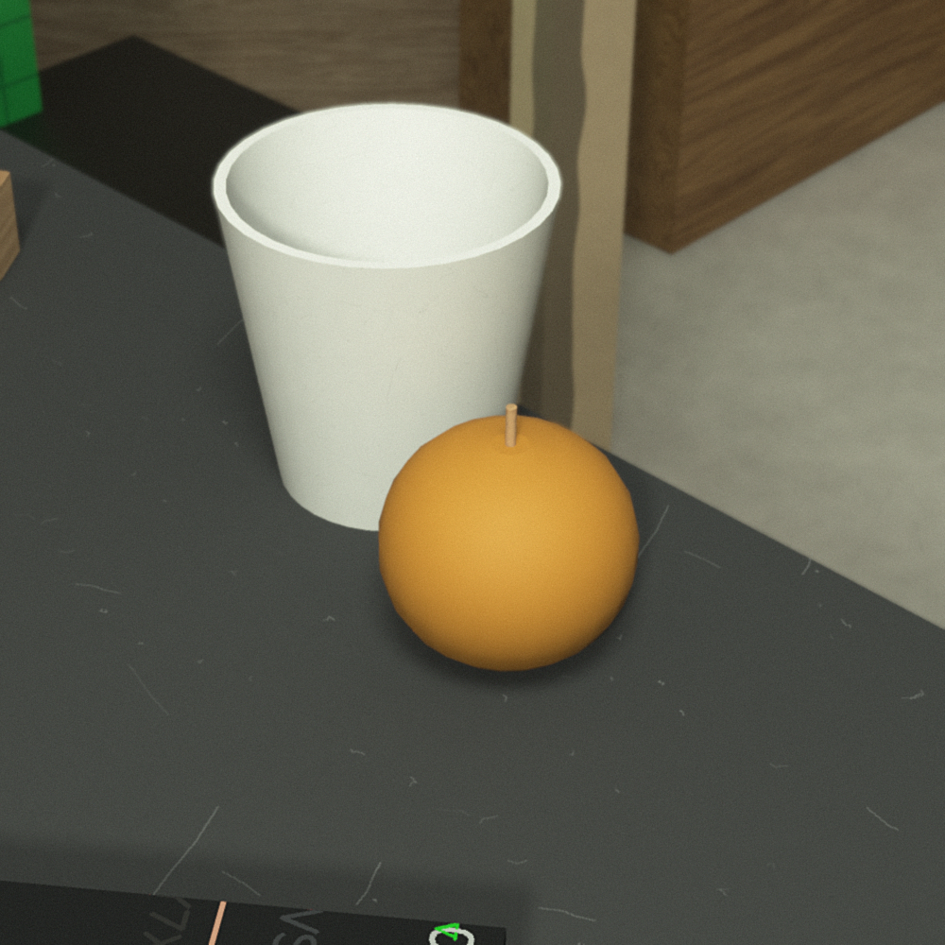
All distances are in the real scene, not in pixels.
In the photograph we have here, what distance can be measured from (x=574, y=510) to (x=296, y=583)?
90mm

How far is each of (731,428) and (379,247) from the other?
1618 mm

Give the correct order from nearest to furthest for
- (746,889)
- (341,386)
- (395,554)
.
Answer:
1. (746,889)
2. (395,554)
3. (341,386)

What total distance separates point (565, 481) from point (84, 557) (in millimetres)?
136

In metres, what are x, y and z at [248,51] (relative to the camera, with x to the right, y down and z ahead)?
(-0.276, -0.517, 2.686)

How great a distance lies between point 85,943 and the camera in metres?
0.408

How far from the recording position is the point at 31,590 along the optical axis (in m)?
0.541

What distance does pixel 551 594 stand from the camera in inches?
19.12

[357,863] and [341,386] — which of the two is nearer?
[357,863]

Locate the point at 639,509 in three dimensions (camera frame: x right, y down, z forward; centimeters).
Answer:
(4.4, 1.0, 57.1)

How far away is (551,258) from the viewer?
1.868 m

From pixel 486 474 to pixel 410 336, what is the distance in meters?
0.047

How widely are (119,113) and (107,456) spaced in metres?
1.569

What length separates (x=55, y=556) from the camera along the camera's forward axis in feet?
1.813

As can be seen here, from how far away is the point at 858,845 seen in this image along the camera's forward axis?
0.473 m

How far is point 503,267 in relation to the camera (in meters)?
0.516

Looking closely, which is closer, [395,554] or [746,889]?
[746,889]

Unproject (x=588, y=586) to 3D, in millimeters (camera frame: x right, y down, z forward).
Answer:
(26, 26, 489)

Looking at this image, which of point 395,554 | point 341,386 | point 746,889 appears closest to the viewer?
point 746,889

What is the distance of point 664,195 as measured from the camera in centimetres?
242.0

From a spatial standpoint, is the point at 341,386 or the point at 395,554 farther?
the point at 341,386

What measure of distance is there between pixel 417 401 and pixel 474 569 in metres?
0.064

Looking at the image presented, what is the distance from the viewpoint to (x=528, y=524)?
1.585ft
